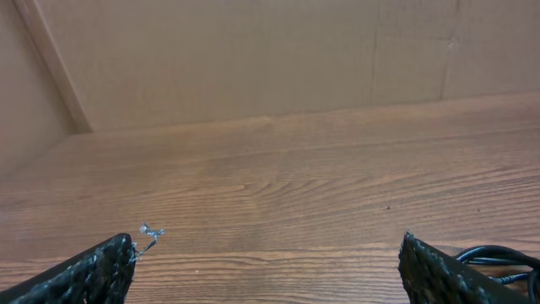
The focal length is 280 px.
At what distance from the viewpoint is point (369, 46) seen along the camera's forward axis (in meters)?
0.55

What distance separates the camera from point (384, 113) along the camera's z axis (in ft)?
1.83

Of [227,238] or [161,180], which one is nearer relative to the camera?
[227,238]

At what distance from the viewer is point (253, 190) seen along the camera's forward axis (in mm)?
398

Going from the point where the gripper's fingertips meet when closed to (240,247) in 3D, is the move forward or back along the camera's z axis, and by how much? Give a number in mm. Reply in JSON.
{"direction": "forward", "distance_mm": 216}

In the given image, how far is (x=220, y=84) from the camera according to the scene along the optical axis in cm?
60.2

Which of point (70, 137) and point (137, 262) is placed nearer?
point (137, 262)

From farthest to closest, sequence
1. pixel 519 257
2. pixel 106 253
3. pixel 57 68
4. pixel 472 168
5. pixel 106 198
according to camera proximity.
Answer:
pixel 57 68, pixel 106 198, pixel 472 168, pixel 519 257, pixel 106 253

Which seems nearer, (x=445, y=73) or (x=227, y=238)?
(x=227, y=238)

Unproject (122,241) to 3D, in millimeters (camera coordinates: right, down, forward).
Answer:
(-48, 29, 88)

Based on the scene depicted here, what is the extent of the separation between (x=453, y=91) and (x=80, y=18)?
790 mm

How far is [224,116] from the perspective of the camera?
636 mm

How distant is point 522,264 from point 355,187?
18.0 cm

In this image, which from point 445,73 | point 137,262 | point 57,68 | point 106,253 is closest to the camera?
point 106,253

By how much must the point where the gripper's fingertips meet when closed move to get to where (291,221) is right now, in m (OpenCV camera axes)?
(0.026, 0.051, 0.240)

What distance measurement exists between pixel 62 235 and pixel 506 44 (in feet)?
2.70

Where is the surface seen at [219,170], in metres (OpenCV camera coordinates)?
(-0.084, 0.029, 0.454)

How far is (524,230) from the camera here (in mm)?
282

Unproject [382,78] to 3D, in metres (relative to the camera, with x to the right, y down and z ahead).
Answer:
(0.234, -0.156, 0.574)

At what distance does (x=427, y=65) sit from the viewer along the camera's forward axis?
55.6 centimetres

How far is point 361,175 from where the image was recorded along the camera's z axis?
0.40 metres

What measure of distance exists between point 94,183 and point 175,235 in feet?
0.75

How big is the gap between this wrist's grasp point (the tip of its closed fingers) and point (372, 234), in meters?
0.24

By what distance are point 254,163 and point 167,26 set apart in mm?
340

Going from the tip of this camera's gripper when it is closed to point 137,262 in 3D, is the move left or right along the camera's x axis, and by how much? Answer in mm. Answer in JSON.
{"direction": "left", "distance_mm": 152}

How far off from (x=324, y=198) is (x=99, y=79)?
1.856 feet

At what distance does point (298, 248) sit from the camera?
0.30 m
